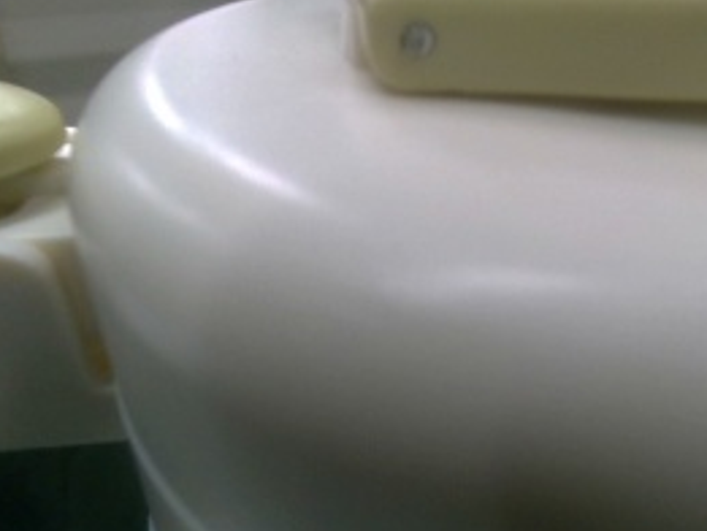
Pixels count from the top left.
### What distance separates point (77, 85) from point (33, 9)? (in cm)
15 cm

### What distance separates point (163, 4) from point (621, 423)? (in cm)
143 cm

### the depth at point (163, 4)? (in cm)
129 cm

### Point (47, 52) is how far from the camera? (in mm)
1213 mm

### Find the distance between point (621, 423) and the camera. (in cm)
4 cm

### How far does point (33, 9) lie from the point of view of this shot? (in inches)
46 in

